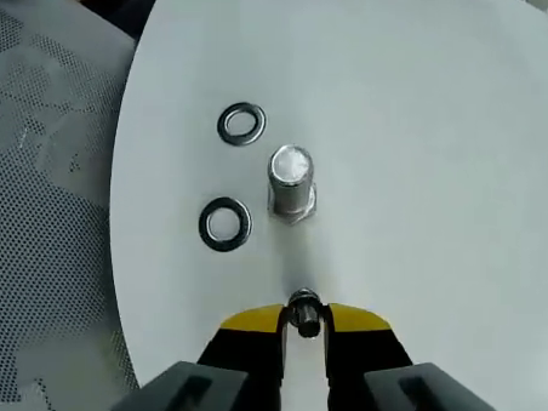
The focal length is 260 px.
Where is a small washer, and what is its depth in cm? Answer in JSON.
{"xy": [228, 203], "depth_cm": 16.5}
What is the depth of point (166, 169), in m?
0.173
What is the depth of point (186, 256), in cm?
15.7
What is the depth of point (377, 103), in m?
0.187
